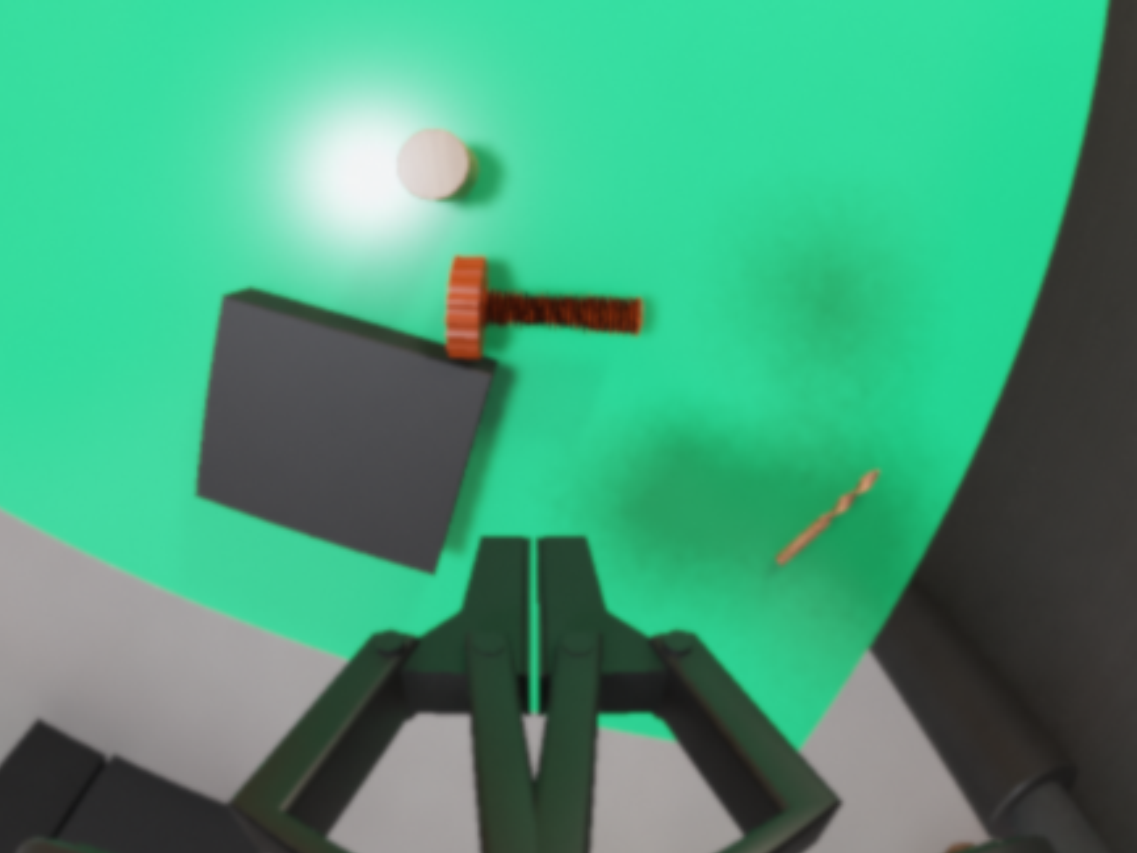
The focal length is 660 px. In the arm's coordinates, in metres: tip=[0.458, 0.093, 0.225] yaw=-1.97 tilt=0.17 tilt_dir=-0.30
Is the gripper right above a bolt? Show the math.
Bolt: at (523, 308)
Where the gripper would land: (540, 372)
Gap right in the picture ≈ -0.006 m
Gap up in the picture ≈ 0.030 m
Picture right, in the arm's axes = (cos(yaw), sin(yaw)) = (cos(-1.97), sin(-1.97)) = (-0.389, -0.921)
Picture up, in the arm's axes = (-sin(yaw), cos(yaw)) = (0.921, -0.389)
Move = gap right × picture right + gap up × picture up = -0.006 × (-0.389, -0.921) + 0.030 × (0.921, -0.389) = (0.030, -0.006) m
Target = tip + move = (0.458, 0.093) + (0.030, -0.006) = (0.488, 0.087) m
Distance to move = √(0.030² + (-0.006)²) = 0.031 m
Lined up (within 0.02 m)? 0.031 ≥ 0.02, so no
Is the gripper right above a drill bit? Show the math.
Drill bit: at (825, 520)
Where the gripper would land: (540, 372)
Gap right in the picture ≈ 0.133 m
Gap up in the picture ≈ -0.069 m
Picture right, in the arm's axes = (cos(yaw), sin(yaw)) = (cos(-1.97), sin(-1.97)) = (-0.389, -0.921)
Picture up, in the arm's axes = (-sin(yaw), cos(yaw)) = (0.921, -0.389)
Move = gap right × picture right + gap up × picture up = 0.133 × (-0.389, -0.921) + (-0.069) × (0.921, -0.389) = (-0.115, -0.096) m
Target = tip + move = (0.458, 0.093) + (-0.115, -0.096) = (0.343, -0.003) m
Distance to move = √((-0.115)² + (-0.096)²) = 0.150 m
Lined up (within 0.02 m)? 0.150 ≥ 0.02, so no
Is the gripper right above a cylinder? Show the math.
Cylinder: at (437, 166)
Where the gripper would land: (540, 372)
Gap right in the picture ≈ -0.035 m
Gap up in the picture ≈ 0.081 m
Picture right, in the arm's axes = (cos(yaw), sin(yaw)) = (cos(-1.97), sin(-1.97)) = (-0.389, -0.921)
Picture up, in the arm's axes = (-sin(yaw), cos(yaw)) = (0.921, -0.389)
Move = gap right × picture right + gap up × picture up = -0.035 × (-0.389, -0.921) + 0.081 × (0.921, -0.389) = (0.088, 0.001) m
Target = tip + move = (0.458, 0.093) + (0.088, 0.001) = (0.546, 0.094) m
Distance to move = √(0.088² + 0.001²) = 0.088 m
Lined up (within 0.02 m)? 0.088 ≥ 0.02, so no
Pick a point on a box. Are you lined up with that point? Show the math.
Box: at (337, 426)
Where the gripper would land: (540, 372)
Gap right in the picture ≈ -0.078 m
Gap up in the picture ≈ -0.015 m
Picture right, in the arm's axes = (cos(yaw), sin(yaw)) = (cos(-1.97), sin(-1.97)) = (-0.389, -0.921)
Picture up, in the arm's axes = (-sin(yaw), cos(yaw)) = (0.921, -0.389)
Move = gap right × picture right + gap up × picture up = -0.078 × (-0.389, -0.921) + (-0.015) × (0.921, -0.389) = (0.017, 0.078) m
Target = tip + move = (0.458, 0.093) + (0.017, 0.078) = (0.475, 0.171) m
Distance to move = √(0.017² + 0.078²) = 0.080 m
Lined up (within 0.02 m)? 0.080 ≥ 0.02, so no
